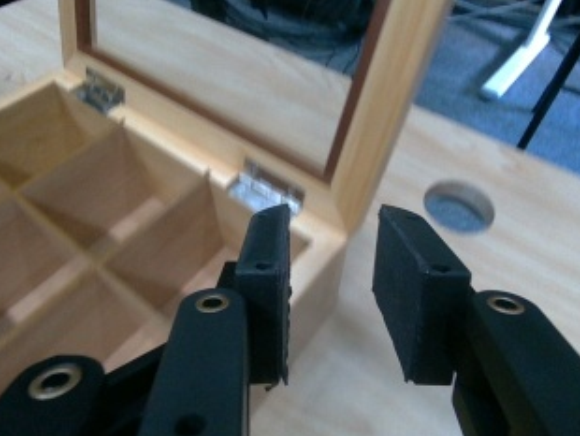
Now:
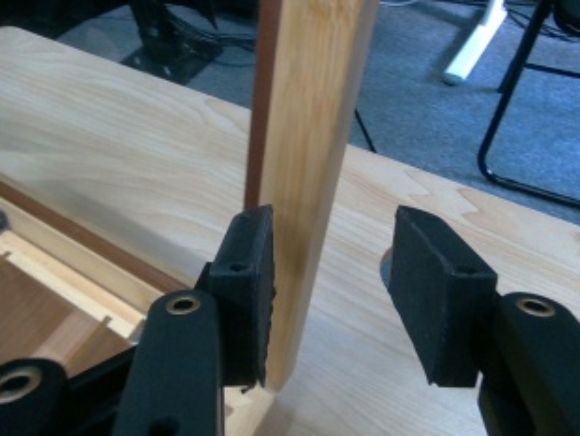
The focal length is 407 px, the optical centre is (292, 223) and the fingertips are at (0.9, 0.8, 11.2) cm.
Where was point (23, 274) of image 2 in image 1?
[136, 135]
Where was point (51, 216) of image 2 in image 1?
[166, 91]
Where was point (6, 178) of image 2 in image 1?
[126, 64]
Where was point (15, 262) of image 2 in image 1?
[130, 127]
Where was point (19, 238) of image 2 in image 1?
[133, 111]
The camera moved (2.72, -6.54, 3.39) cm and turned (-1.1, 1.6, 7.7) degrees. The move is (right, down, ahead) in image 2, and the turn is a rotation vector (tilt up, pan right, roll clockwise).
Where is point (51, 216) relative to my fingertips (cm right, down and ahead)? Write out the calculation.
Same point in image 1: (166, 91)
Lens distortion: small
Corrected for the turn = (166, 91) rotated by (1.1, -1.6, -7.7) degrees = (135, 100)
Disparity in y = 100 - 216 = -116 px
Pixels from centre = 100 - 223 = -123 px
Depth = (focal length × move down - pixels from centre × move ahead) / disparity = (407 × (-6.54) - (-123) × 3.39) / (-116) = (-2661.78 - (-416.97)) / (-116) = -2244.81 / (-116) = 19.4 cm
Right of the camera = (x - centre x) × depth / focal length = (51 - 292) × 19.4 / 407 = -11.5 cm
Down from the camera = (y - centre y) × depth / focal length = (216 - 223) × 19.4 / 407 = -0.3 cm
From the fingertips = (right, down, depth) - fingertips = (-11.5, -0.3, 19.4) - (0.9, 0.8, 11.2) = (-12.4, -1.1, 8.2) cm
Between the fingers? no
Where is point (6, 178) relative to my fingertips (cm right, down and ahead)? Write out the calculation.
Same point in image 1: (126, 64)
Lens distortion: small
Corrected for the turn = (126, 64) rotated by (1.1, -1.6, -7.7) degrees = (90, 78)
Disparity in y = 78 - 178 = -100 px
Pixels from centre = 78 - 223 = -145 px
Depth = (focal length × move down - pixels from centre × move ahead) / disparity = (407 × (-6.54) - (-145) × 3.39) / (-100) = (-2661.78 - (-491.55)) / (-100) = -2170.23 / (-100) = 21.7 cm
Right of the camera ≈ -15.4 cm
Down from the camera ≈ -2.4 cm
From the fingertips = (right, down, depth) - fingertips = (-15.4, -2.4, 21.7) - (0.9, 0.8, 11.2) = (-16.3, -3.2, 10.5) cm
Between the fingers? no
